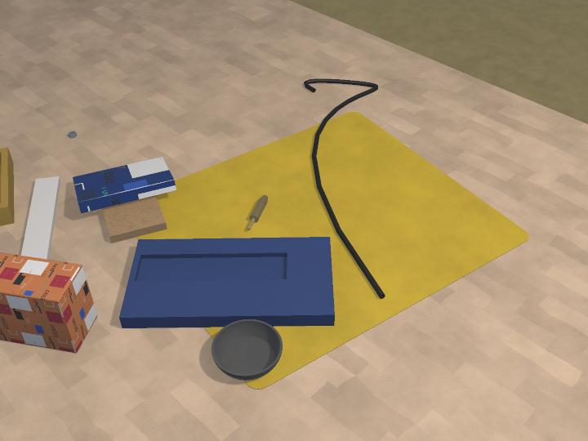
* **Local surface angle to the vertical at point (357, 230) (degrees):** 90°
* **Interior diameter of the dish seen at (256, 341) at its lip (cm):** 6.2 cm
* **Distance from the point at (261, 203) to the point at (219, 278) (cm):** 12.7 cm
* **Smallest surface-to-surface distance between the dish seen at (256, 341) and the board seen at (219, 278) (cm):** 0.6 cm
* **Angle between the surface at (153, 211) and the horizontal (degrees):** 0°
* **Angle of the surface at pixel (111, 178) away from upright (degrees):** 78°
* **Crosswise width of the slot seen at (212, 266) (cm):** 3.9 cm
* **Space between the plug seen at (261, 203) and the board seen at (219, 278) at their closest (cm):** 2.6 cm
